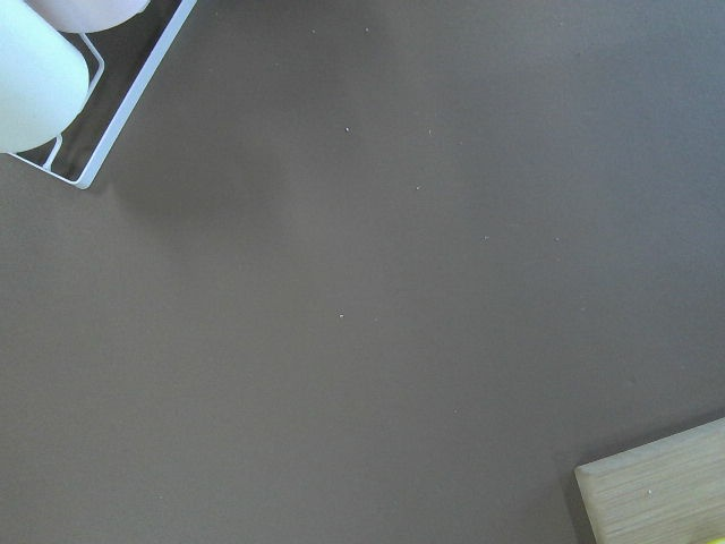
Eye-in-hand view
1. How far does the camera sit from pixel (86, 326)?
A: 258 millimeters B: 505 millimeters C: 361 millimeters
C: 361 millimeters
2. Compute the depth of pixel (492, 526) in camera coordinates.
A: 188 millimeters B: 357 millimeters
B: 357 millimeters
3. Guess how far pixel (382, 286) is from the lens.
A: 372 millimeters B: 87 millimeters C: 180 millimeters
A: 372 millimeters
